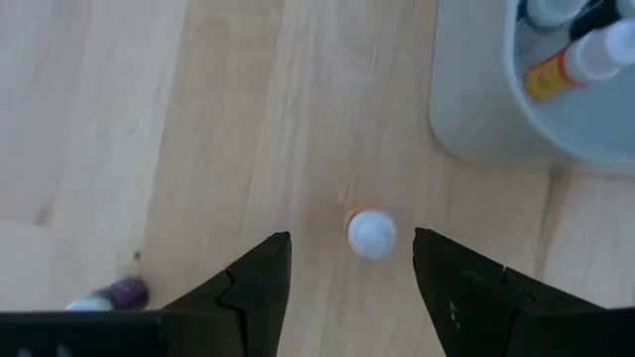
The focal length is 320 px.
Q1. Looking at the picture, what's the actual width of the small orange bottle? Tell me briefly.
A1. About 19 mm, judging by the image.

Q2. Tell me the distance from the camera to the small orange bottle. Tell me briefly.
A2. 117 mm from the camera.

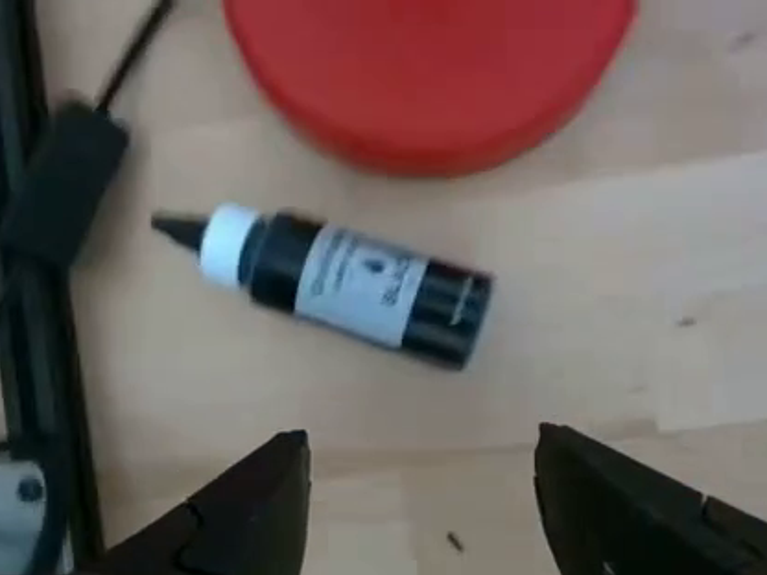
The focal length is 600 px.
Q3. Looking at the picture, what's the actual width of the black food coloring bottle? Tell me briefly.
A3. About 32 mm, judging by the image.

Q4. Tell me the distance from the camera to the black food coloring bottle. Tell me briefly.
A4. 186 mm from the camera.

